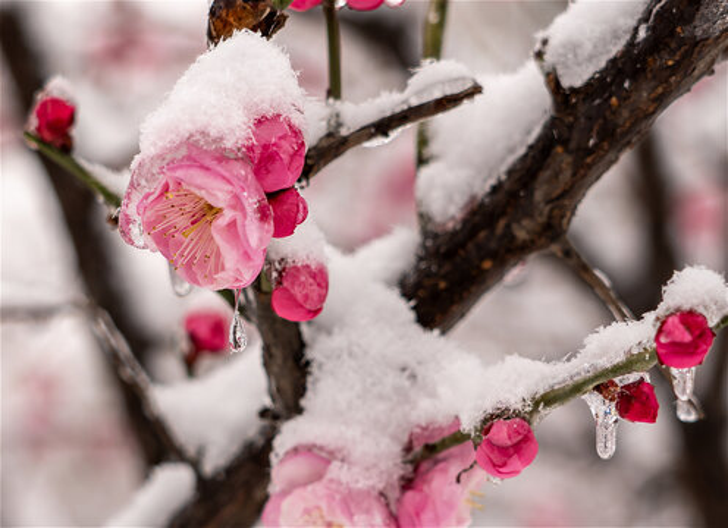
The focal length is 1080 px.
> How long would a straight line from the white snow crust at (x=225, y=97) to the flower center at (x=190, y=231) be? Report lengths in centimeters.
around 3.4 cm
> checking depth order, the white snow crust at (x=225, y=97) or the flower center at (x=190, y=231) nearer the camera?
the white snow crust
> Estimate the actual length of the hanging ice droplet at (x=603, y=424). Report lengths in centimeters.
around 1.2 cm
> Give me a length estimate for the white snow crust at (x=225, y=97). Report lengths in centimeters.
around 2.5 cm
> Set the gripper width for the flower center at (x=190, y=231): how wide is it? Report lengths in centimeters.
around 1.3 cm
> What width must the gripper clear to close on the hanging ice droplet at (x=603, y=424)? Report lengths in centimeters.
around 0.4 cm
